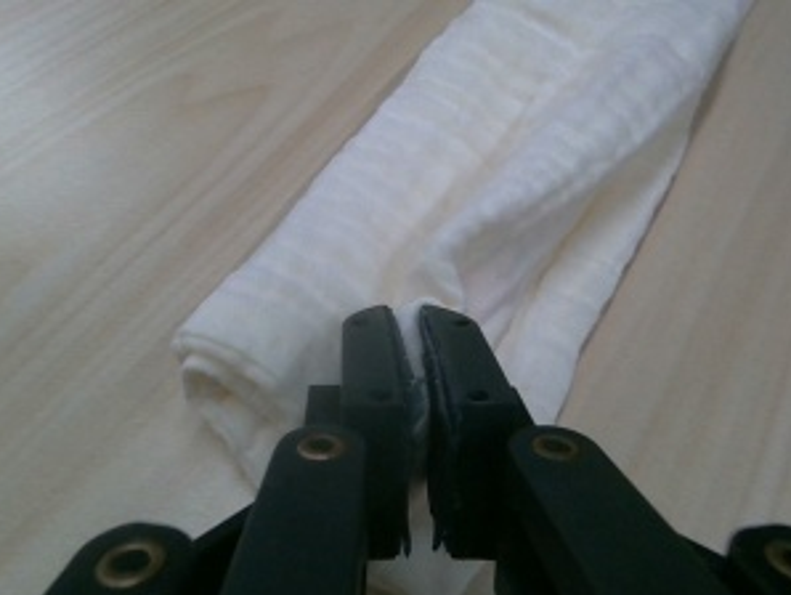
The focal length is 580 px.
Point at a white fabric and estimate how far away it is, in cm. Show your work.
Location: (529, 171)
Edge pixels: (366, 123), (593, 324)
Apparent size = sqrt((593 - 366)^2 + (324 - 123)^2) = 303 px
Real size: about 7.7 cm
Distance = focal length * real size / apparent size = 580 * 7.7 / 303 = 14.7 cm
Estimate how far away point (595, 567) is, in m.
0.052
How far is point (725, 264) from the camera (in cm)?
14.3
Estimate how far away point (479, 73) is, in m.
0.169
